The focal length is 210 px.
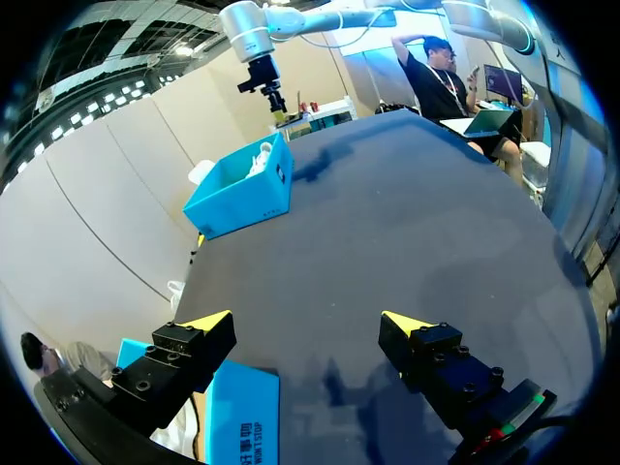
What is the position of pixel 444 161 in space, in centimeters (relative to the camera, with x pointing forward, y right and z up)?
(47.1, 39.5, 22.1)

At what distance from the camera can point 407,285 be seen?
30.0cm

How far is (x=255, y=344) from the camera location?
323 mm

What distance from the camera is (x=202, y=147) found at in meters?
2.207

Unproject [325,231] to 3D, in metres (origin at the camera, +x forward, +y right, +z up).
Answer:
(0.458, 0.037, 0.014)

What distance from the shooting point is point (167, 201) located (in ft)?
5.729

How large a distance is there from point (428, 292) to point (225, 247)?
52.0cm

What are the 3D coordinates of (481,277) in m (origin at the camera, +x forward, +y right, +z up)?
(0.244, 0.288, -0.067)

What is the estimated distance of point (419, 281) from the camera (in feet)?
0.967

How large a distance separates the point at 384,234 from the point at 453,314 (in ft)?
0.677

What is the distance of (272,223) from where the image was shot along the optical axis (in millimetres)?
553

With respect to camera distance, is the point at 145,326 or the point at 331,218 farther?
the point at 145,326

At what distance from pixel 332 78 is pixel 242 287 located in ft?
7.657

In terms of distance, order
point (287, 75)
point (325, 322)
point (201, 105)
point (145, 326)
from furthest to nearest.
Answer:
point (201, 105) → point (287, 75) → point (145, 326) → point (325, 322)

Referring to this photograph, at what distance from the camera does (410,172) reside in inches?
19.18

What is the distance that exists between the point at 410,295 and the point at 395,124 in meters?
0.788

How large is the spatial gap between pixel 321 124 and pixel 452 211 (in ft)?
5.570

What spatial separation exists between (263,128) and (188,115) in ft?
3.391

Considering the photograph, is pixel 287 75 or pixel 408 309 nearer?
pixel 408 309

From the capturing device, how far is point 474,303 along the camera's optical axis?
226 millimetres

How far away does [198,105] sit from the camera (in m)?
1.913

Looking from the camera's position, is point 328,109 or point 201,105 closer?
point 328,109

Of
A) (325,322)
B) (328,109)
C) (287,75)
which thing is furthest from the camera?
(287,75)
